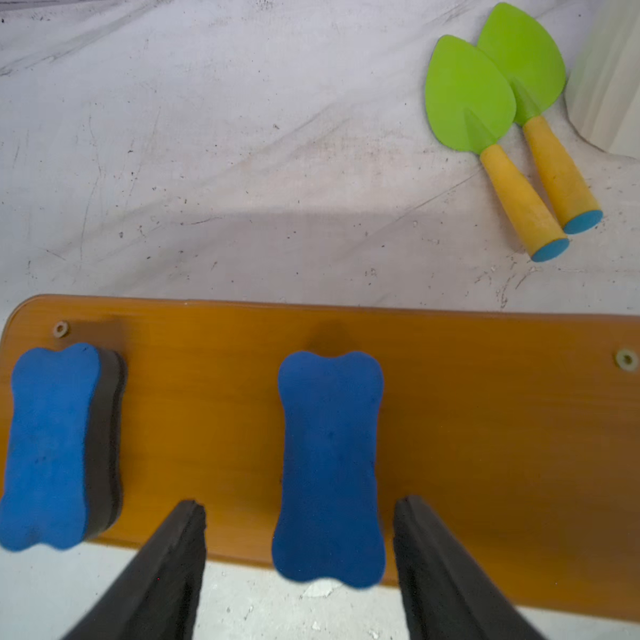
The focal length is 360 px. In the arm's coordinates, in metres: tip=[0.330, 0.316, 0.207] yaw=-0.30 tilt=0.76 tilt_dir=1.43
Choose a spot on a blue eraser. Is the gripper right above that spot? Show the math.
Blue eraser: pixel (328, 541)
Where the gripper would land: (309, 500)
Gap right in the image ~ 0.006 m
Gap up in the image ~ -0.012 m
Image right, in the arm's axes = (cos(yaw), sin(yaw)) = (cos(-0.30), sin(-0.30)) = (0.955, -0.296)
Image up, in the arm's axes = (-sin(yaw), cos(yaw)) = (0.296, 0.955)
Move = gap right * image right + gap up * image up = 0.006 * (0.955, -0.296) + (-0.012) * (0.296, 0.955) = (0.002, -0.013) m
Target = tip + move = (0.330, 0.316) + (0.002, -0.013) = (0.332, 0.303) m
Length of the move = sqrt(0.002**2 + (-0.013)**2) = 0.013 m
Lined up (within 0.02 m)? 0.013 < 0.02, so yes
